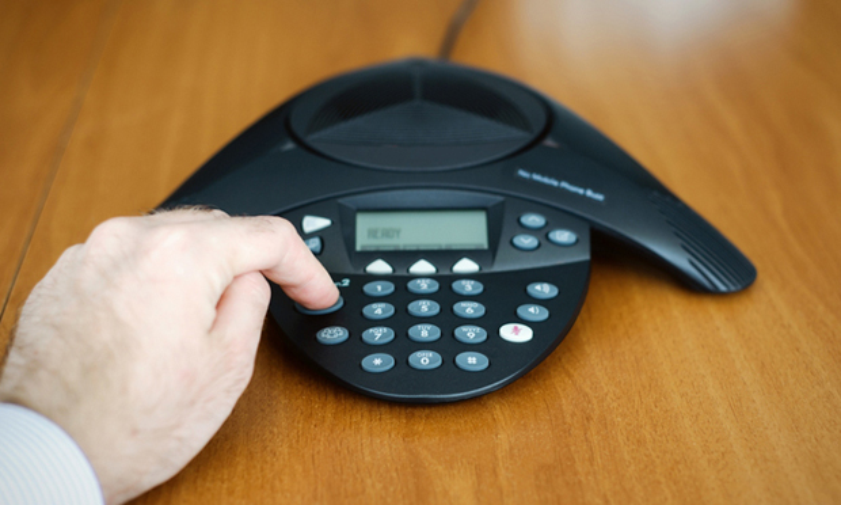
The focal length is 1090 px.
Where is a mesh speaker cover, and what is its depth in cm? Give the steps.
Location: (418, 117)
Edge pixels: (290, 117), (545, 117)
Size in pixels = 545 - 290 = 255 px
True size: about 14.6 cm
Distance from the camera = focal length * true size / size in pixels = 1090 * 14.6 / 255 = 62.4 cm
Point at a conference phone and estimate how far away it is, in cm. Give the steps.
Location: (448, 226)
Edge pixels: (175, 193), (749, 262)
Size in pixels = sqrt((749 - 175)^2 + (262 - 193)^2) = 578 px
True size: about 30.8 cm
Distance from the camera = focal length * true size / size in pixels = 1090 * 30.8 / 578 = 58.1 cm
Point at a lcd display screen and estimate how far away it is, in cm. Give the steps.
Location: (422, 230)
Edge pixels: (357, 231), (487, 230)
Size in pixels = sqrt((487 - 357)^2 + (231 - 230)^2) = 130 px
True size: about 6.9 cm
Distance from the camera = focal length * true size / size in pixels = 1090 * 6.9 / 130 = 57.9 cm
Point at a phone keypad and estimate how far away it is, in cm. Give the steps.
Location: (444, 308)
Edge pixels: (292, 341), (588, 273)
Size in pixels = sqrt((588 - 292)^2 + (341 - 273)^2) = 304 px
True size: about 14.8 cm
Distance from the camera = focal length * true size / size in pixels = 1090 * 14.8 / 304 = 53.1 cm
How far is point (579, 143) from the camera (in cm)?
61.7
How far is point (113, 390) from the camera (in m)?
0.450
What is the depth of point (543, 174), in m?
0.594
